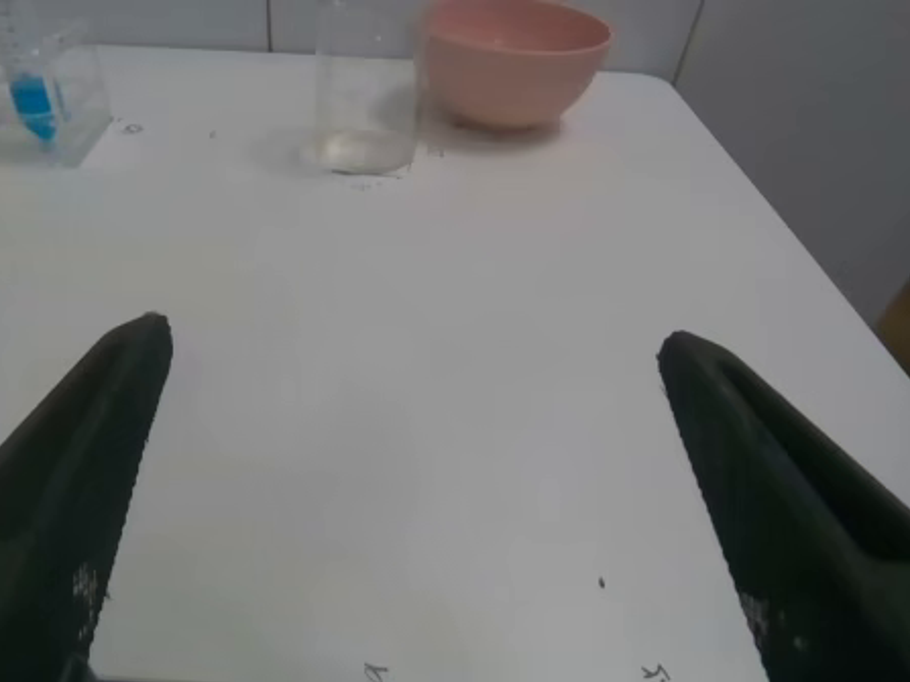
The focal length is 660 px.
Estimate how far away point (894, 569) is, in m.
0.073
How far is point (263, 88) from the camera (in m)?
0.578
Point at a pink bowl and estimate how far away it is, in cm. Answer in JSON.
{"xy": [520, 33], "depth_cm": 55.9}
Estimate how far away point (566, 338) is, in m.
0.344
